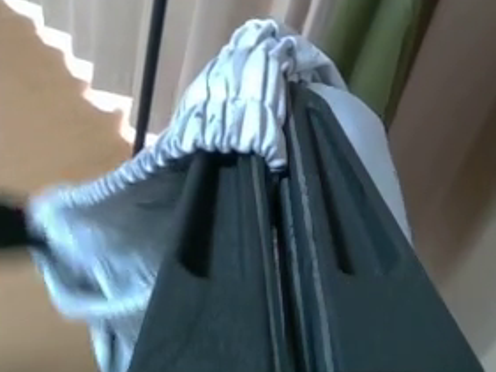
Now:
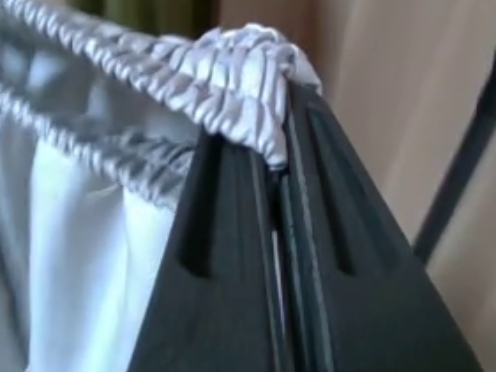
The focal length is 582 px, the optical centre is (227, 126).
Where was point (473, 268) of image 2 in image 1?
out of view
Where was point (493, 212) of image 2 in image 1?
out of view
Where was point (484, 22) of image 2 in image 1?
out of view
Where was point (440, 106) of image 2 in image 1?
out of view
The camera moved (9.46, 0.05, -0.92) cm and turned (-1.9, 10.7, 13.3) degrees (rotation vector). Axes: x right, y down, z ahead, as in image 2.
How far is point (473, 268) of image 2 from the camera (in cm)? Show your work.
Match in image 1: out of view, so can't triangulate
Depth ≈ 84.0 cm
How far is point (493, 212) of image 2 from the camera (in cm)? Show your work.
Match in image 1: out of view, so can't triangulate
Depth ≈ 77.1 cm
